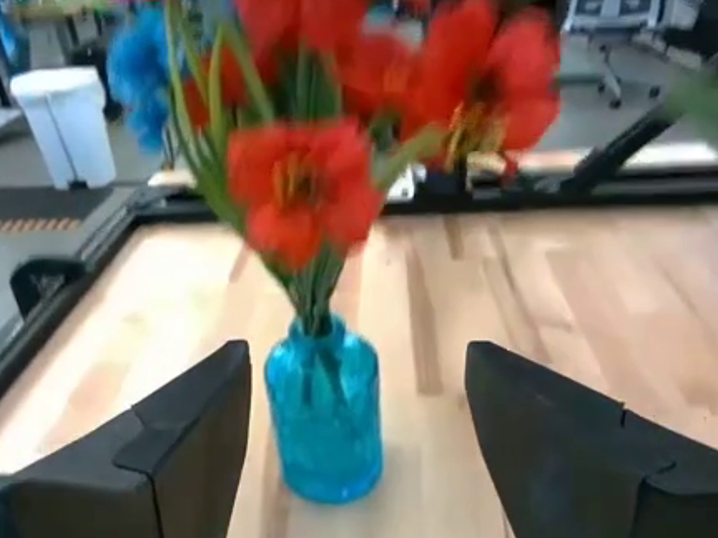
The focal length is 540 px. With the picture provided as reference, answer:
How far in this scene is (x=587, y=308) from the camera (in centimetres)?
45.8

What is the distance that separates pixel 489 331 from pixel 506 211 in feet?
0.706

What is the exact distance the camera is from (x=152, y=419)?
0.069 m

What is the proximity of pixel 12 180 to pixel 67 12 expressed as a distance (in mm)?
1708

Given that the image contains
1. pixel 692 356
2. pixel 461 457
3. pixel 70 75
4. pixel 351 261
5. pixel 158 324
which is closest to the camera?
pixel 461 457

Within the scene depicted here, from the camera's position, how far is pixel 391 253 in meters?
0.551

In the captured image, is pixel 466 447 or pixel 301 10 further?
pixel 466 447

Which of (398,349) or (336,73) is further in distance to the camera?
(398,349)

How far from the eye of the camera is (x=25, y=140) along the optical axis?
3.711 meters

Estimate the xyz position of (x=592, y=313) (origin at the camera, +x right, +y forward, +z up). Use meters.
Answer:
(0.187, 0.451, -0.036)

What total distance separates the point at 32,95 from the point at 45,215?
613 mm

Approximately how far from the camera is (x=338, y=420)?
0.928 ft

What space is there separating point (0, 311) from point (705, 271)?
2.207m

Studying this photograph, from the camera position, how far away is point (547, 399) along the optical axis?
0.081 metres

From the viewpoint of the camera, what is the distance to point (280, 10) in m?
0.137

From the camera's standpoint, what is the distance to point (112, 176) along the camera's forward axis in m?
3.021

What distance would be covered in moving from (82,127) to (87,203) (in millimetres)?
411

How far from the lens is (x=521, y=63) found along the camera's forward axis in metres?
0.117

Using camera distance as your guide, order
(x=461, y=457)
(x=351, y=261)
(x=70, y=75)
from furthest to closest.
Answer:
(x=70, y=75), (x=351, y=261), (x=461, y=457)

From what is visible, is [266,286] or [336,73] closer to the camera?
[336,73]

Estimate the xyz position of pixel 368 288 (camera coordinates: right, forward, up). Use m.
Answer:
(0.007, 0.496, -0.017)

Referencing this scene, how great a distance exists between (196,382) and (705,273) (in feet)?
1.721

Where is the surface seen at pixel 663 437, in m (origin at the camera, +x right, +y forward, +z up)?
(0.038, 0.070, -0.021)
